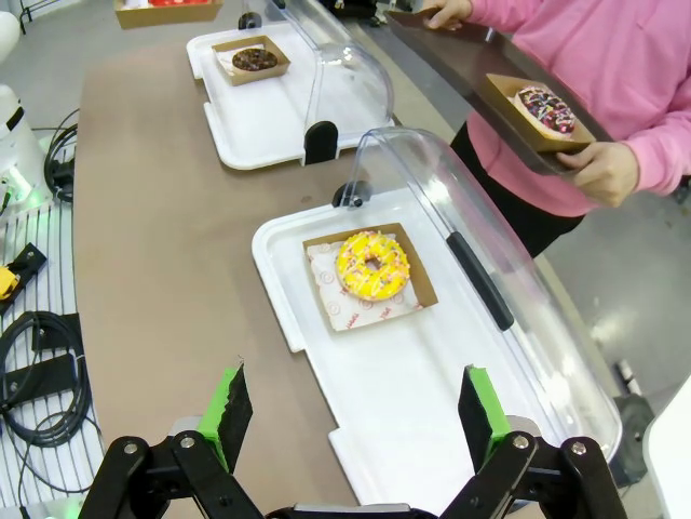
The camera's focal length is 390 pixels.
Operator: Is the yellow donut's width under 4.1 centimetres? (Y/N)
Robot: N
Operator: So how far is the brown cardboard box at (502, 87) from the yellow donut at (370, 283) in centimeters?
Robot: 31.8 centimetres
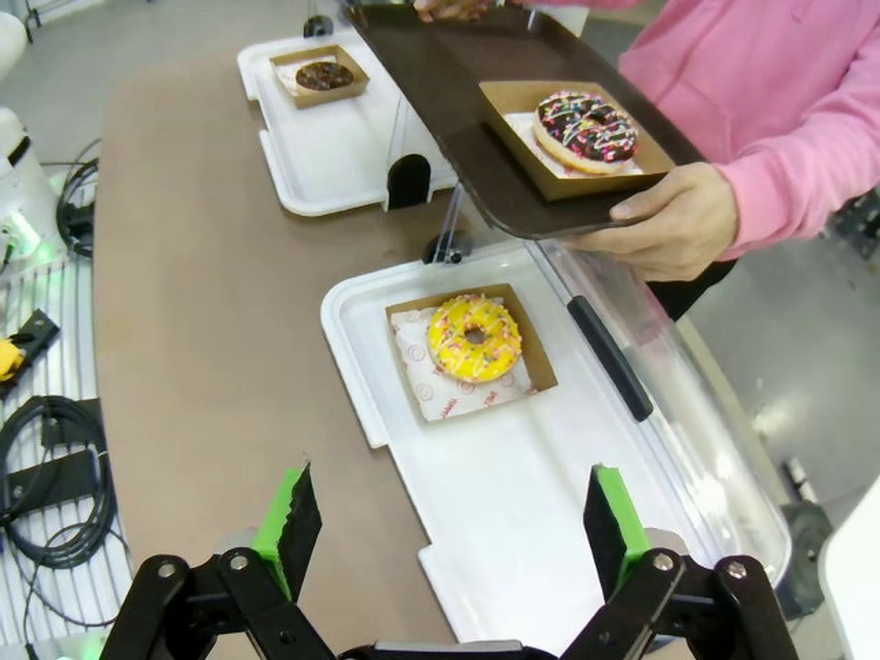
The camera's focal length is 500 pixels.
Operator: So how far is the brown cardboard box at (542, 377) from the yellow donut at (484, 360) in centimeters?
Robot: 6.3 centimetres
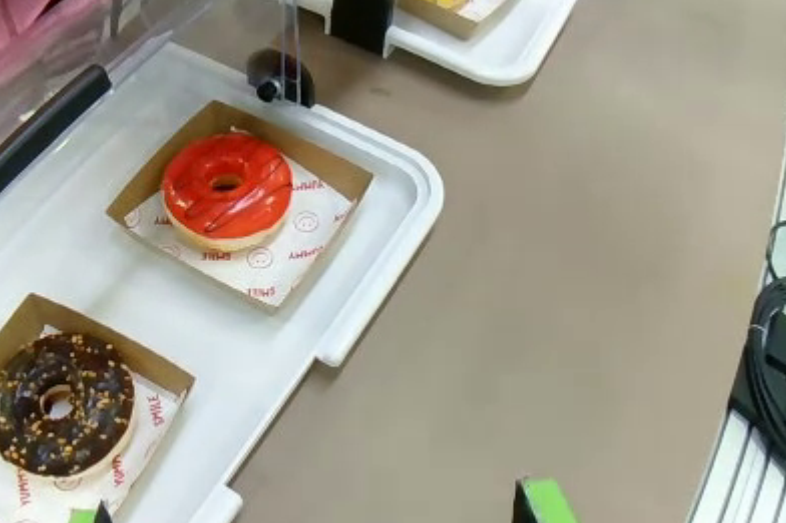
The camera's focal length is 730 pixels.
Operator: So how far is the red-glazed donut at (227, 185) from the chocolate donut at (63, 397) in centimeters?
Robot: 18.6 centimetres
